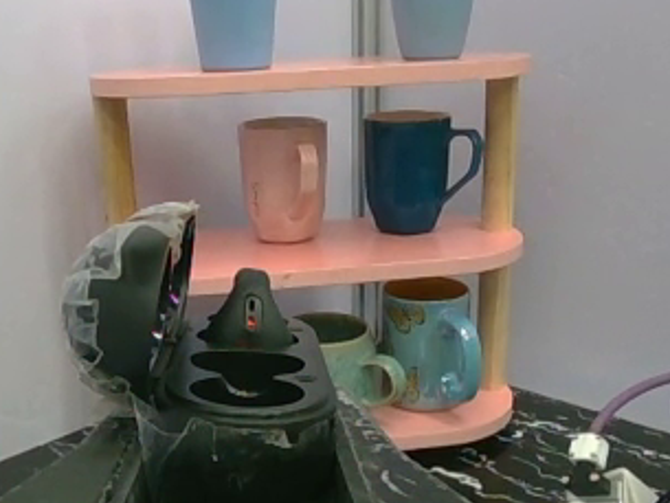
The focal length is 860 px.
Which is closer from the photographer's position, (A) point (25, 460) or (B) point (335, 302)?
(A) point (25, 460)

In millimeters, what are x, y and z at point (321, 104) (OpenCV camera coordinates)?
(-18, -176, 1042)

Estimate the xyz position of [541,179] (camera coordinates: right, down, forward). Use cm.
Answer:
(22.3, -7.8, 96.5)

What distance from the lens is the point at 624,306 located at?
36.59 inches

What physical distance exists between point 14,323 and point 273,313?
71.6 centimetres

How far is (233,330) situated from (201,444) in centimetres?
3.1

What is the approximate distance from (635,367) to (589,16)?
0.368 metres

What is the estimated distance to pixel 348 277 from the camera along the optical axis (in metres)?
0.754

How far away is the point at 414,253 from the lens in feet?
2.591

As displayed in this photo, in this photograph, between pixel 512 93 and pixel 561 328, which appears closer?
pixel 512 93

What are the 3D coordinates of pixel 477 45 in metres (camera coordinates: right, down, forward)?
(0.157, -0.229, 0.985)

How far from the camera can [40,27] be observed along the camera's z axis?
0.764 metres

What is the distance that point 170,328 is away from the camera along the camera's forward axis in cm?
12.5

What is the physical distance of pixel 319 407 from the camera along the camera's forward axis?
0.121 m

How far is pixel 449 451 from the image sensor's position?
0.829 metres

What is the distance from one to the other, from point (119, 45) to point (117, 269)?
769mm

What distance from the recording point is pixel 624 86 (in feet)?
2.912

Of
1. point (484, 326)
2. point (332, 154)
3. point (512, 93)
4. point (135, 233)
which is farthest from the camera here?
point (332, 154)

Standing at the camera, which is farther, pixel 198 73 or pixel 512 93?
pixel 512 93

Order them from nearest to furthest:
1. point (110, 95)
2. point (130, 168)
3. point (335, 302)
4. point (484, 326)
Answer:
point (110, 95) < point (130, 168) < point (484, 326) < point (335, 302)

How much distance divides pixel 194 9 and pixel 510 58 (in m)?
0.279

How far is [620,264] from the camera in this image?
3.035 feet

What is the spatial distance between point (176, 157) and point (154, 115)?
52 millimetres
